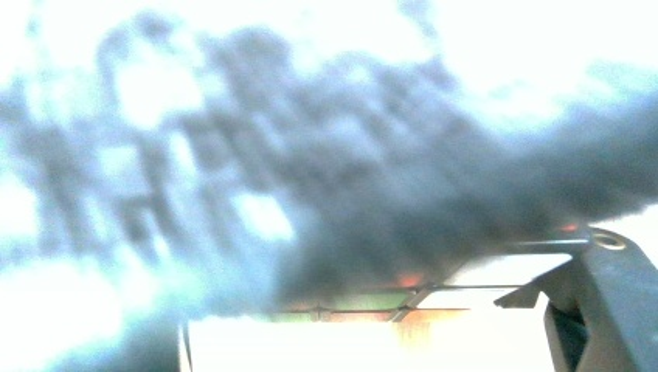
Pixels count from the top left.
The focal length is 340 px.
Input: How far is the surface at <626, 285> from me, looking through this camera in millimetres? A rough figure will do. Answer in JSON.
Output: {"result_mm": 53}
Input: How far does the surface at <602, 347> lie from the point of view of this shot in millimetres? A rough figure will do. Answer in JSON.
Output: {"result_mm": 49}
Input: Find the depth of the surface at <595, 292>. I need it in millimetres. A rough figure will do. Answer in JSON.
Output: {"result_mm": 54}
Input: Along the viewing direction, how far away is the surface at <568, 352> in millimetres? A rough figure will do. Answer in JSON.
Output: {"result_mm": 60}
Input: Please report the distance between the lens and the surface at <587, 355>. I need it in millimetres. A rough figure will do. Answer in JSON.
Output: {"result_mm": 53}
